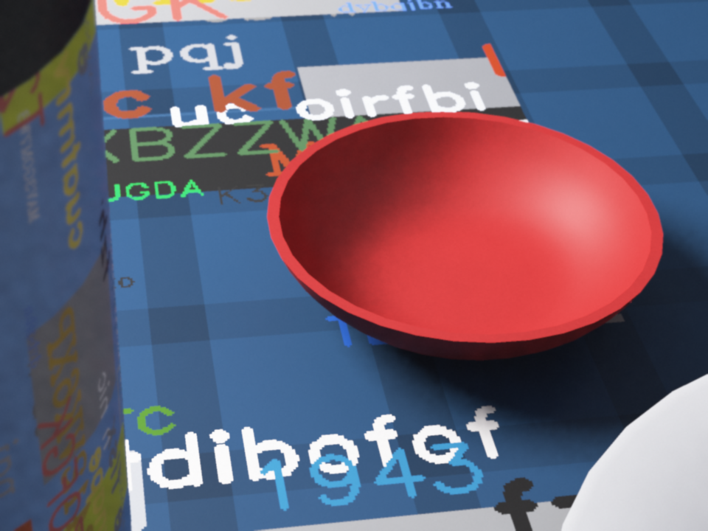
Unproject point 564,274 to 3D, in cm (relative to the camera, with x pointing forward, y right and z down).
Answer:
(41.3, 5.6, 0.2)

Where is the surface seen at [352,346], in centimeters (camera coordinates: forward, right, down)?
(39.3, 0.0, 2.1)

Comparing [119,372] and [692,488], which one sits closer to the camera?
[119,372]

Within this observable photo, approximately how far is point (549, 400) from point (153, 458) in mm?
98

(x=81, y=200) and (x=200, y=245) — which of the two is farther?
(x=200, y=245)

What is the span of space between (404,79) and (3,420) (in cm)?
30.5

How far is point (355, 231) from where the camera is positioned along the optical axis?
42.3 cm

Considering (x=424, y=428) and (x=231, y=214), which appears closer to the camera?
(x=424, y=428)

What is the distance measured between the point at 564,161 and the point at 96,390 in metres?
0.223

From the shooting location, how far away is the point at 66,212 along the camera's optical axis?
0.688 ft

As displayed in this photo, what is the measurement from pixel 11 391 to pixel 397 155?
0.775 ft

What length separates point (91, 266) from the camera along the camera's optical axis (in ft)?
0.730

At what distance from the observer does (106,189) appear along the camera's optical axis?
0.228 metres

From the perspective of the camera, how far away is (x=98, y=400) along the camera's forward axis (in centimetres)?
23.7

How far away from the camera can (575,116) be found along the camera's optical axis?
486mm

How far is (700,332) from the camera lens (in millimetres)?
403

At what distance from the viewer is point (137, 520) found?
34.3 centimetres
